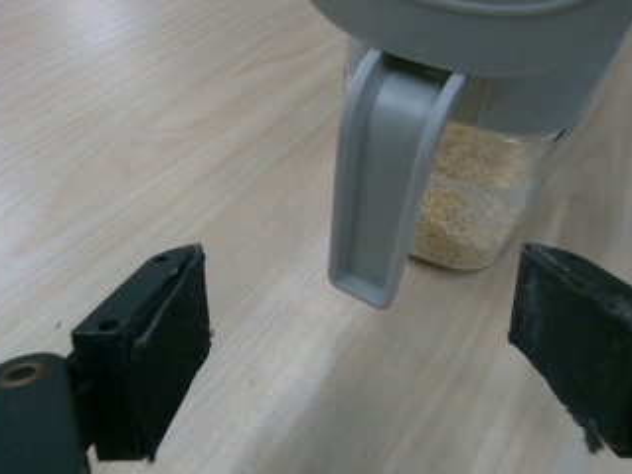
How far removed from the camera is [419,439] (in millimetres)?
129

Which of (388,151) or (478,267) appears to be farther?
(478,267)

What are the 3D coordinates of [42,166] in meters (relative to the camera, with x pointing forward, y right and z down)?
(0.208, -0.131, -0.034)

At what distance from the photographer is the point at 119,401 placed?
0.215ft

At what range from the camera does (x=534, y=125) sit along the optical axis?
0.109 metres

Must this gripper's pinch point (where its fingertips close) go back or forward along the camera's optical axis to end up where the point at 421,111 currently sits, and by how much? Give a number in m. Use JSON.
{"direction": "back", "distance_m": 0.021}

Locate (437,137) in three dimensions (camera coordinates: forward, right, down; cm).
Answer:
(9.1, 2.6, -2.1)

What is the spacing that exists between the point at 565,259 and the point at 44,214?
0.199 meters

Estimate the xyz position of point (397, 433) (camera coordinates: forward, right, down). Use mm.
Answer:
(131, 25, 60)

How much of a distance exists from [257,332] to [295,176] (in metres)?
0.080

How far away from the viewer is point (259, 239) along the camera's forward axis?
17.9 cm

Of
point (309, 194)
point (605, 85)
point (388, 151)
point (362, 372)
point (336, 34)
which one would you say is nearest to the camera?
point (388, 151)

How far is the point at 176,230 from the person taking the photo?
0.182 metres

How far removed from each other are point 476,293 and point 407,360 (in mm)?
39

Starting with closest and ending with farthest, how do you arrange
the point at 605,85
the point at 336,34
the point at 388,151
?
the point at 388,151 < the point at 605,85 < the point at 336,34

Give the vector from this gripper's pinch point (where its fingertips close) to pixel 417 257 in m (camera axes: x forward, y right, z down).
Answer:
(0.058, 0.028, 0.001)

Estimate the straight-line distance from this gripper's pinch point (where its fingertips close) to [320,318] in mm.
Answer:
49

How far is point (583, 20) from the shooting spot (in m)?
0.074

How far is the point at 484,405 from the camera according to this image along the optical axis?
13.5 cm

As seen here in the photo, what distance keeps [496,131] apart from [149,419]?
10.4 cm

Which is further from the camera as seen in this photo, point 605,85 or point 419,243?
point 605,85

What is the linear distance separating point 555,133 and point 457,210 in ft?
0.126

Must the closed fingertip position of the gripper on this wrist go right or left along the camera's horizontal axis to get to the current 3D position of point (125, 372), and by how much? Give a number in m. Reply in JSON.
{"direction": "left", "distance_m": 0.041}

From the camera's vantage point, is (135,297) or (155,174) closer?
(135,297)

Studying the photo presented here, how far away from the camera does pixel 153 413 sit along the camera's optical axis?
0.071 m

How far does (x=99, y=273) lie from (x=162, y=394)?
0.366 ft

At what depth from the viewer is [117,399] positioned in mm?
65
